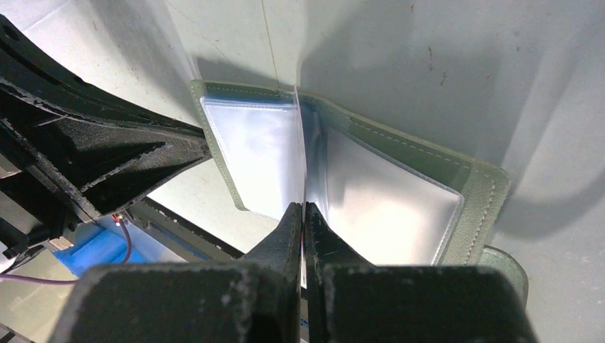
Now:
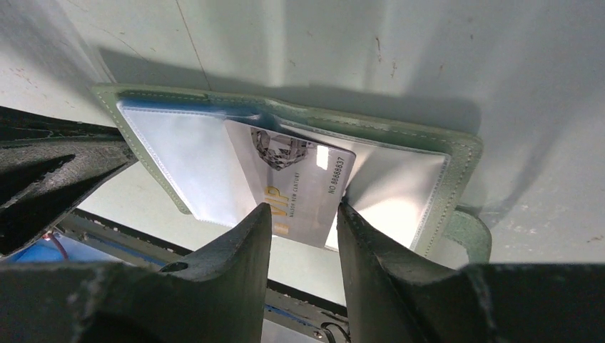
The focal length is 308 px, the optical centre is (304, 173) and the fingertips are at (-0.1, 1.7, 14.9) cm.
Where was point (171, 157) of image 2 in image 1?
[237, 152]
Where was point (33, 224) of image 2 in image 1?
[125, 195]
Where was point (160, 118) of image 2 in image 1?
[234, 112]
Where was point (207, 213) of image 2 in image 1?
[263, 211]
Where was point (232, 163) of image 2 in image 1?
[287, 159]
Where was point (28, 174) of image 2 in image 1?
[130, 152]
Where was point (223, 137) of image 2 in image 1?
[285, 132]
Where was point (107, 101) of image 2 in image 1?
[197, 94]
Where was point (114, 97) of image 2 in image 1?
[203, 91]
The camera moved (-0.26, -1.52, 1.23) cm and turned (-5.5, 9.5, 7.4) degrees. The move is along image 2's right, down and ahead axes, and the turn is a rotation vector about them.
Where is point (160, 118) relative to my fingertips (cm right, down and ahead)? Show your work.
Match in image 1: (234, 112)
Lens distortion: small
Corrected for the turn = (234, 112) rotated by (5.5, -9.5, -7.4) degrees = (165, 90)
Parallax in y = 90 - 118 = -28 px
Pixels from centre = 90 - 173 = -83 px
Depth = (focal length * move down - pixels from centre * move ahead) / parallax = (308 * (-1.52) - (-83) * 1.23) / (-28) = (-468.16 - (-102.09)) / (-28) = -366.07 / (-28) = 13.1 cm
Right of the camera = (x - centre x) * depth / focal length = (160 - 304) * 13.1 / 308 = -6.1 cm
Down from the camera = (y - centre y) * depth / focal length = (118 - 173) * 13.1 / 308 = -2.3 cm
From the fingertips = (right, down, depth) - fingertips = (-6.1, -2.3, 13.1) - (-0.1, 1.7, 14.9) = (-6.0, -4.0, -1.8) cm
Between the fingers? no
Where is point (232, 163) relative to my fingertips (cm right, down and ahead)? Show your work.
Match in image 1: (287, 159)
Lens distortion: small
Corrected for the turn = (287, 159) rotated by (5.5, -9.5, -7.4) degrees = (231, 134)
Parallax in y = 134 - 163 = -29 px
Pixels from centre = 134 - 173 = -39 px
Depth = (focal length * move down - pixels from centre * move ahead) / parallax = (308 * (-1.52) - (-39) * 1.23) / (-29) = (-468.16 - (-47.97)) / (-29) = -420.19 / (-29) = 14.5 cm
Right of the camera = (x - centre x) * depth / focal length = (232 - 304) * 14.5 / 308 = -3.4 cm
Down from the camera = (y - centre y) * depth / focal length = (163 - 173) * 14.5 / 308 = -0.5 cm
From the fingertips = (right, down, depth) - fingertips = (-3.4, -0.5, 14.5) - (-0.1, 1.7, 14.9) = (-3.3, -2.2, -0.4) cm
Between the fingers? maybe
